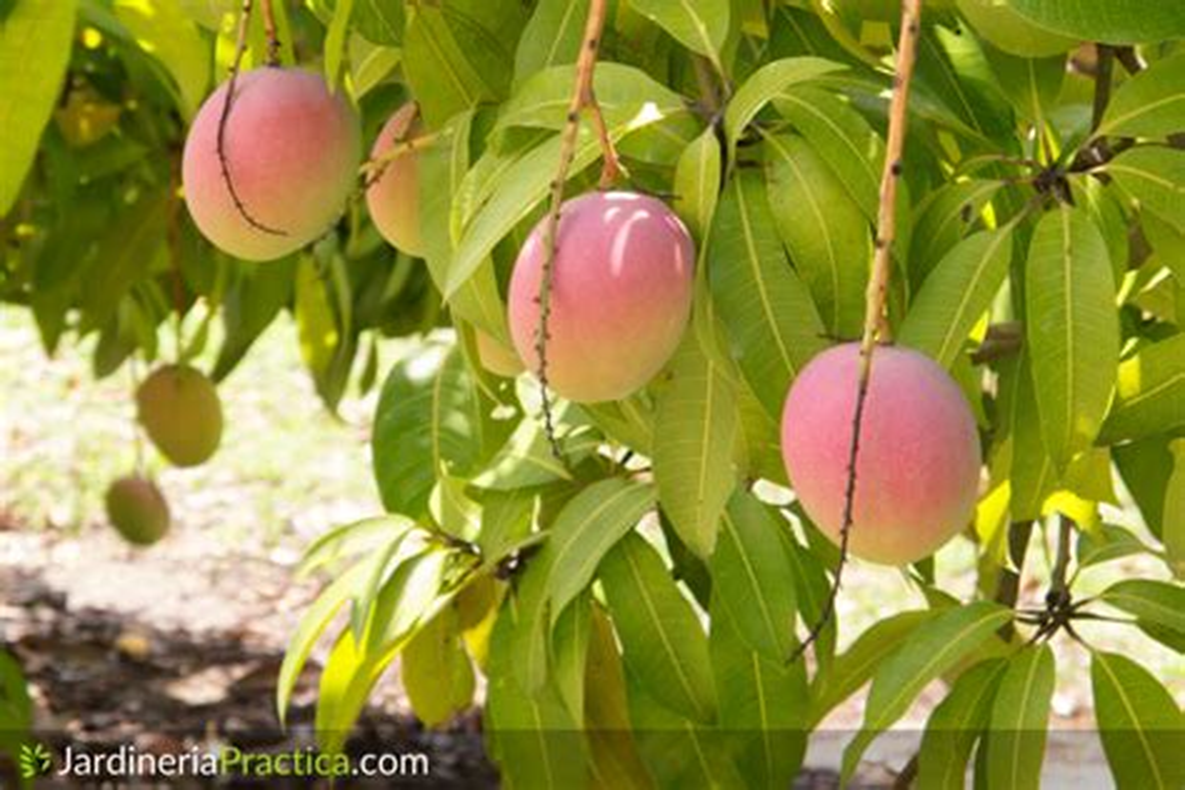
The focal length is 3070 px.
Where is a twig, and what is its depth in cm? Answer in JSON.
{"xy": [176, 266], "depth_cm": 272.7}
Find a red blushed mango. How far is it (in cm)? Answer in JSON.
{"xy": [891, 451], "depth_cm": 134.4}
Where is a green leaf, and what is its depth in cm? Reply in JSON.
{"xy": [1071, 331], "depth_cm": 151.9}
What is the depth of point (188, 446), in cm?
344.1
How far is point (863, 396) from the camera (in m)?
1.31
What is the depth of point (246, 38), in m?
1.73
